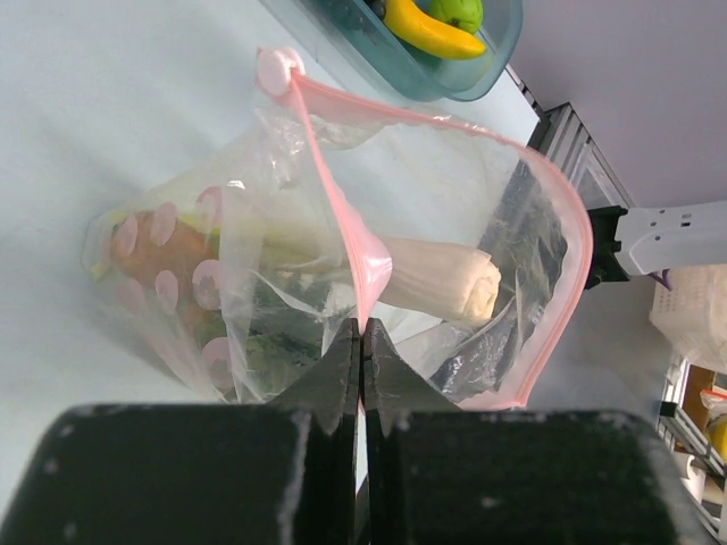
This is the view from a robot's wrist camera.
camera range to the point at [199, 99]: 0.392 metres
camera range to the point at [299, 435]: 0.036 metres
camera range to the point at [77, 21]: 0.344 metres
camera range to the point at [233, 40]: 0.416 metres
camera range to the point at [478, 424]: 0.034 metres
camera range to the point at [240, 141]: 0.394 metres
